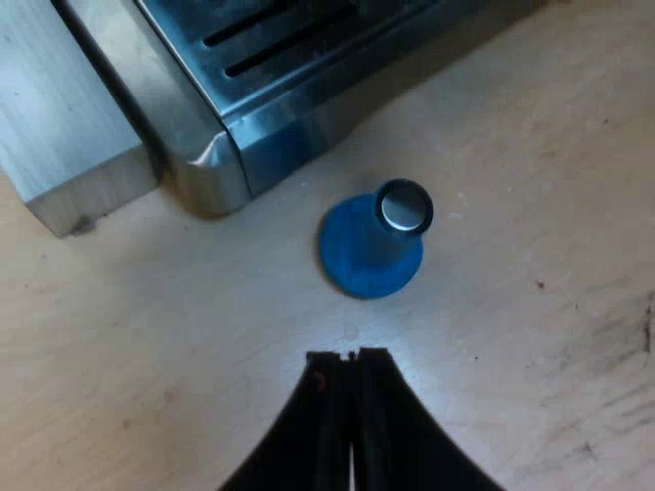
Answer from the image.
Tell me: point (522, 230) or point (217, 95), which is nearer the camera?
A: point (522, 230) B: point (217, 95)
Answer:
B
How far from the camera would you say point (13, 136) is?
A: 2.3 inches B: 4.8 inches C: 9.8 inches
Answer:
C
Which object lies further away from the lens, point (108, 62) or point (559, 174)?
A: point (559, 174) B: point (108, 62)
Answer:
A
Along the viewing direction, how far away is point (629, 37)?
A: 14.4 inches B: 9.5 inches C: 22.0 inches
Answer:
A
Work out how far point (57, 240) is from the camera's viewpoint.
A: 16.2 inches B: 11.5 inches
Answer:
B
Now find how far point (13, 136) is from point (522, 230).
A: 4.4 inches B: 9.5 inches C: 20.6 inches
Answer:
B
